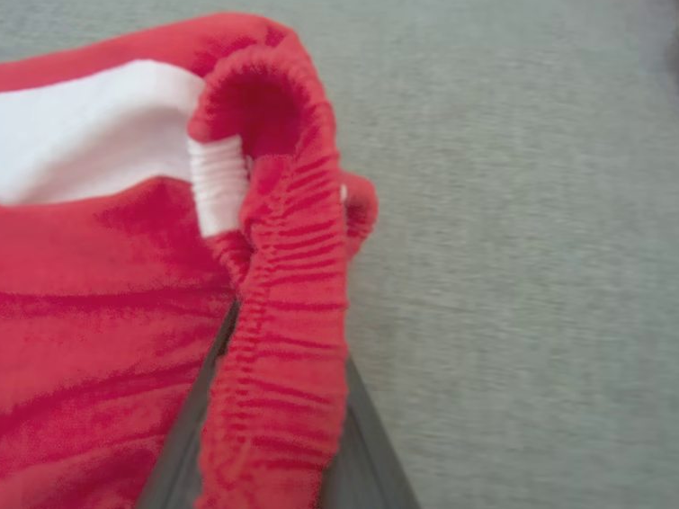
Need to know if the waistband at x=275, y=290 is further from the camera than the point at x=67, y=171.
Nope.
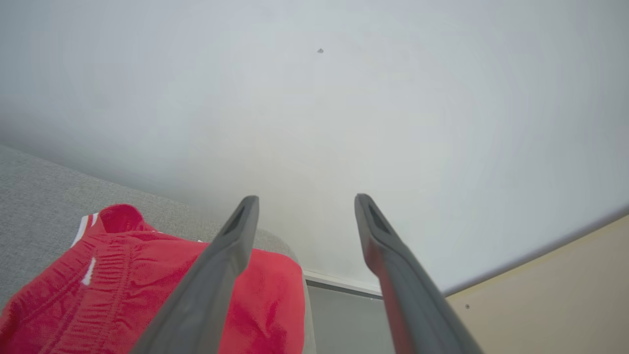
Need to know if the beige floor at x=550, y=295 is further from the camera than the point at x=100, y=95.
Yep.
